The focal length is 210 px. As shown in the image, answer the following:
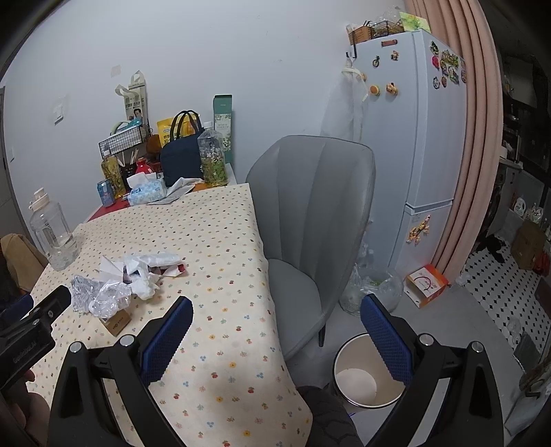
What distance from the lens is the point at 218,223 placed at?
1.622 ft

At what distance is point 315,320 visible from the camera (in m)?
0.586

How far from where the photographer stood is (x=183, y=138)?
69.2cm

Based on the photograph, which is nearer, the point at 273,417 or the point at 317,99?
the point at 273,417

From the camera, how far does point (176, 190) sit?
0.712 metres

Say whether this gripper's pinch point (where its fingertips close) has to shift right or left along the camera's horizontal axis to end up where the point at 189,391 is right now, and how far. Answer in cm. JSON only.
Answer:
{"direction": "left", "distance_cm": 10.0}

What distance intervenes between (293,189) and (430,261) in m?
1.144

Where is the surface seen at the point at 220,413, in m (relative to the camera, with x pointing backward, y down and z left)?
(-0.161, 0.189, 0.058)

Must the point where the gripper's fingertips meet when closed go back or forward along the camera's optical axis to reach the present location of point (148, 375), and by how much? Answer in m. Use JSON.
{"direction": "back", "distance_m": 0.074}

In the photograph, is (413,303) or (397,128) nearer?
(397,128)

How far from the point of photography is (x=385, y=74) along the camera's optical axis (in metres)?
0.687

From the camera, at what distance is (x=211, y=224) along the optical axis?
493mm

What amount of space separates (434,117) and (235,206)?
887 millimetres

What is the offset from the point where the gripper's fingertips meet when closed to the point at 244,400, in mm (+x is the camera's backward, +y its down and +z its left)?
(-47, 141, 34)

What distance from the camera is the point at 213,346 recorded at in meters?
0.235

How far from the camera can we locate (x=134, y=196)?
60.4 cm

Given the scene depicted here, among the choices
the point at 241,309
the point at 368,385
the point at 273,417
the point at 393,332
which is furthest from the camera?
the point at 368,385

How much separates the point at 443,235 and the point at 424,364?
1.436 metres

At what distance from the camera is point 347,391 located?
1.849 feet

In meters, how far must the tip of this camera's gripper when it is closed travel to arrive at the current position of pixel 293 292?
0.576

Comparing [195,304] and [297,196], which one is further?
[297,196]

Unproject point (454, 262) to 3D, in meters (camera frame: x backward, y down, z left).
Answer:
(-0.972, 0.168, -1.133)

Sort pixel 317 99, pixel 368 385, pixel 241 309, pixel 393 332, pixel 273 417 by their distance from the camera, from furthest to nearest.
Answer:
pixel 317 99
pixel 368 385
pixel 241 309
pixel 273 417
pixel 393 332

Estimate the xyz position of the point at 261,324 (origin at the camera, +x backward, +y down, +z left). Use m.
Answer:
(-0.266, 0.118, 0.018)

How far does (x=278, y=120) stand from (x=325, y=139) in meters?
0.511

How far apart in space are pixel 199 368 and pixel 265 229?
615mm

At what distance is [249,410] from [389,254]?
1.112 metres
